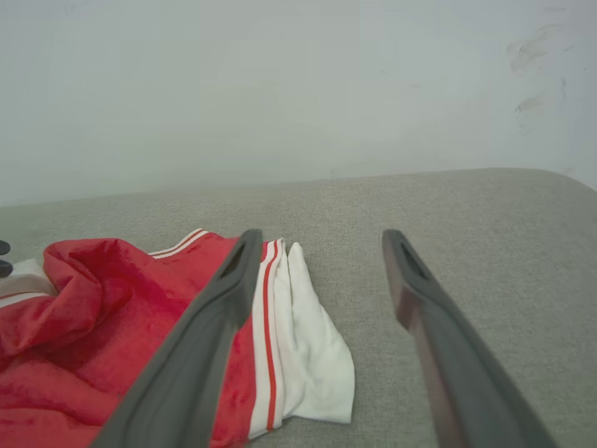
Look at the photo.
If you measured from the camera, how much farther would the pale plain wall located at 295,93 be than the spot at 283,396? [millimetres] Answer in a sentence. The range offset of the pale plain wall located at 295,93 beyond the spot at 283,396 is 328 mm.
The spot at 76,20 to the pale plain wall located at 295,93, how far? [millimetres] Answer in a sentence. The Euclidean distance from the spot at 76,20 to the pale plain wall located at 295,93 measures 364 mm.
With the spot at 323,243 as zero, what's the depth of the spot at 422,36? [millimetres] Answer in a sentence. With the spot at 323,243 set to zero depth, the spot at 422,36 sits at 151 mm.
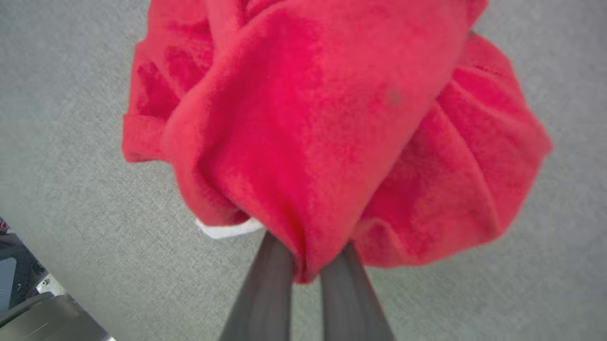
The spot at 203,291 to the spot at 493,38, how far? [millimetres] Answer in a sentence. The Euclidean distance from the spot at 203,291 to the spot at 493,38 measures 226 mm.
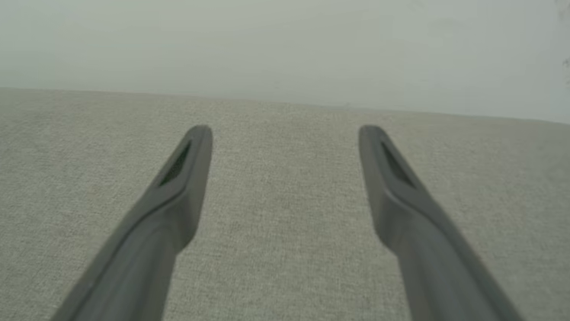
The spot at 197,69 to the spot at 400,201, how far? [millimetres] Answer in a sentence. The Euclidean distance from the spot at 197,69 to the spot at 400,201 measures 622 mm.
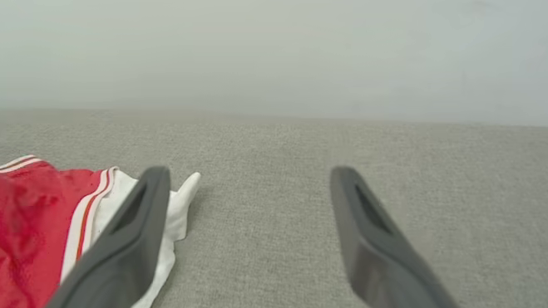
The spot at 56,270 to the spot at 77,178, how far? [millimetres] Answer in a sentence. The Euclidean distance from the spot at 56,270 to the spot at 77,178 measures 100 mm.
